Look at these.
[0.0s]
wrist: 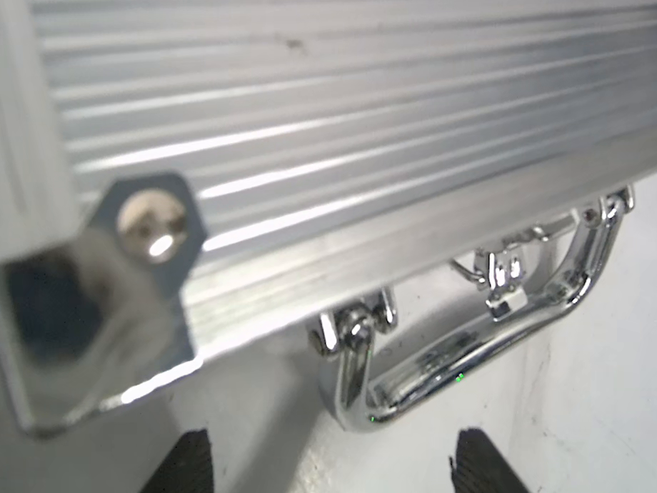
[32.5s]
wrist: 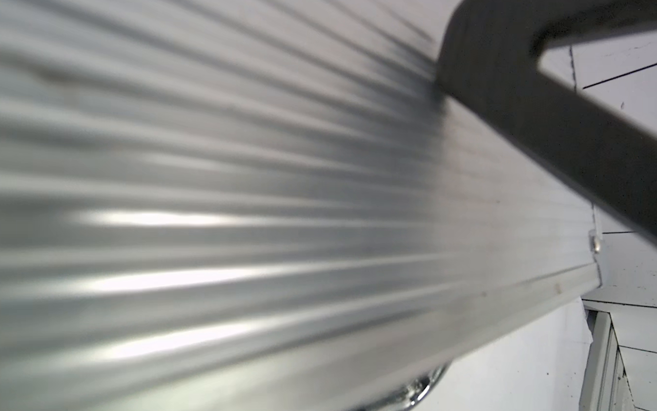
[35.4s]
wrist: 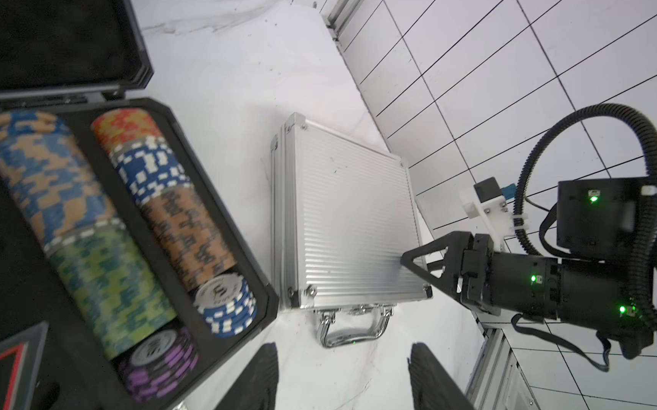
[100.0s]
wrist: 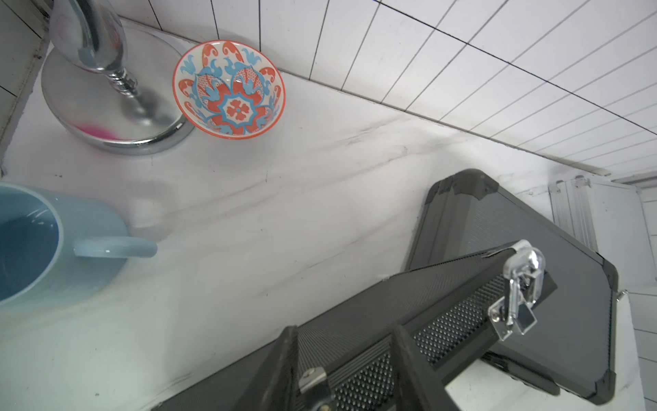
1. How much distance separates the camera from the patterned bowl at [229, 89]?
307 mm
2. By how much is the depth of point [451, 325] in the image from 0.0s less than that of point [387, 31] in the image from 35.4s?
376 mm
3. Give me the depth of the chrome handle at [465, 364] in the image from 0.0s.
143 mm
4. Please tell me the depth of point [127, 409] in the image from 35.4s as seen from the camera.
155 mm
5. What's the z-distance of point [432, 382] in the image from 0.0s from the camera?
137 mm
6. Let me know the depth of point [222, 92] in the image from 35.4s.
324 mm
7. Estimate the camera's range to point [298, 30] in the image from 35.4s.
458 mm
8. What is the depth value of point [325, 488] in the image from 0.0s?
122 mm
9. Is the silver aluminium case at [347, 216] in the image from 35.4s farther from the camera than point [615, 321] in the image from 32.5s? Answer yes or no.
no
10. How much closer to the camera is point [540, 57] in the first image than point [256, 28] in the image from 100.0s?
244 mm
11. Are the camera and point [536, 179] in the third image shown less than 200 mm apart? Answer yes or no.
no
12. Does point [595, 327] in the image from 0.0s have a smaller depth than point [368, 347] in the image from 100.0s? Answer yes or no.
no
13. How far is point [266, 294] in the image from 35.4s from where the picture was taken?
225 mm
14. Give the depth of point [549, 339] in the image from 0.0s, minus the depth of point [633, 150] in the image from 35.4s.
-165 mm
